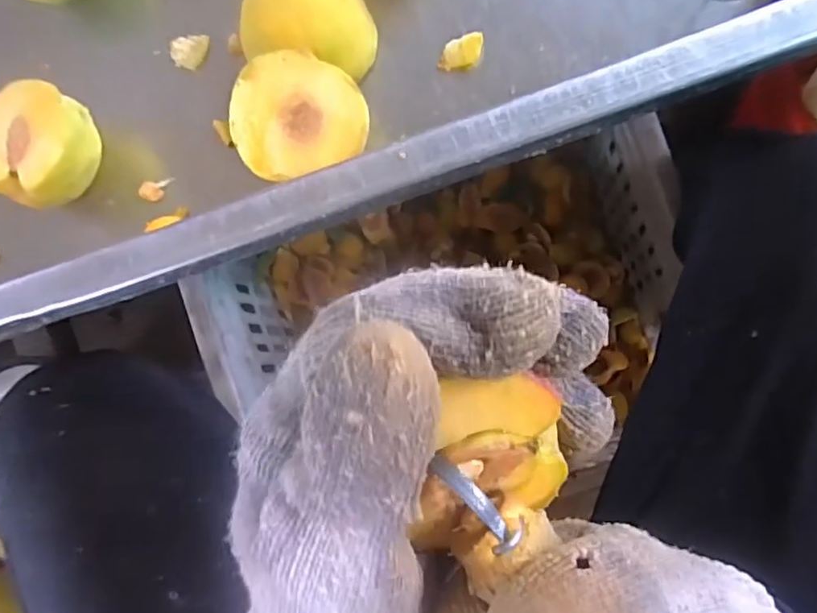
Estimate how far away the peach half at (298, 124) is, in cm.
30.3
